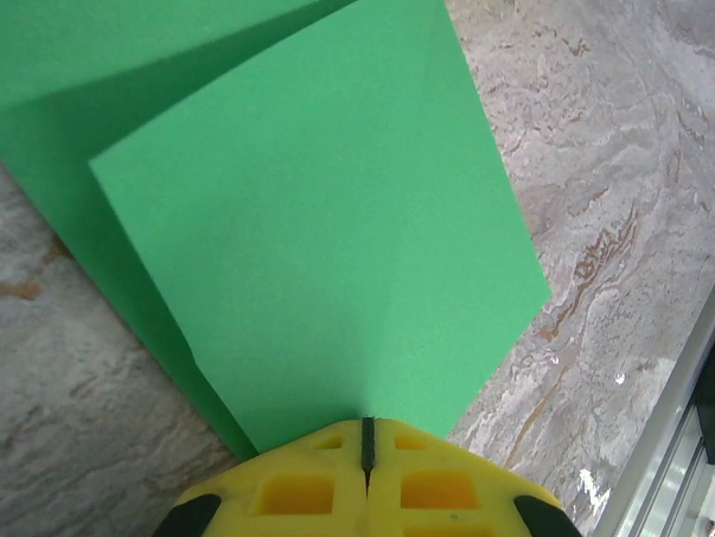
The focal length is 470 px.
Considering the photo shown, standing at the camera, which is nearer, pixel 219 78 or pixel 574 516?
pixel 219 78

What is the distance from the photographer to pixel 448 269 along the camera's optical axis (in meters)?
0.106

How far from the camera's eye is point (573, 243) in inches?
5.81

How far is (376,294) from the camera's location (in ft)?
0.304

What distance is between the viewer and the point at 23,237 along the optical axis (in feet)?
0.198

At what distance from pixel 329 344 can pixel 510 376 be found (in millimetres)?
66

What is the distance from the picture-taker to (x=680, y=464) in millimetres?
218

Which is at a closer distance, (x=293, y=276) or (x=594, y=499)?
(x=293, y=276)

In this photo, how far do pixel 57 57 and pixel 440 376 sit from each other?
0.090 meters

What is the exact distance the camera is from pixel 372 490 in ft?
0.209

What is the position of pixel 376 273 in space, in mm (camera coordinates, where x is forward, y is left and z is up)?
(92, -4, -1)

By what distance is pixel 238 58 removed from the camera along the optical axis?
77 millimetres

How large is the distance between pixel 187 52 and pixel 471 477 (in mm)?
76

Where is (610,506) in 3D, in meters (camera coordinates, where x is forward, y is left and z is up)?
(0.172, -0.095, -0.090)

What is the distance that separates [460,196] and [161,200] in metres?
0.066

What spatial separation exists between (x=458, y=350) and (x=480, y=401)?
0.069ft

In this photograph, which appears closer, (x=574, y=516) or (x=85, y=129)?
(x=85, y=129)

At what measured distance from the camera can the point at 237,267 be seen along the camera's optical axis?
0.244ft

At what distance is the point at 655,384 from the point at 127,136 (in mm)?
216

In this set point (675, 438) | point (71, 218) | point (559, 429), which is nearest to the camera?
point (71, 218)

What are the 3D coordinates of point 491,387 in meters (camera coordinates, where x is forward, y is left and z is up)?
(0.124, -0.036, -0.032)

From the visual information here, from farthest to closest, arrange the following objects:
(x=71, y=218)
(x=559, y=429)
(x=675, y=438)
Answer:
(x=675, y=438) > (x=559, y=429) > (x=71, y=218)

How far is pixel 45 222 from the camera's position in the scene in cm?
6.2
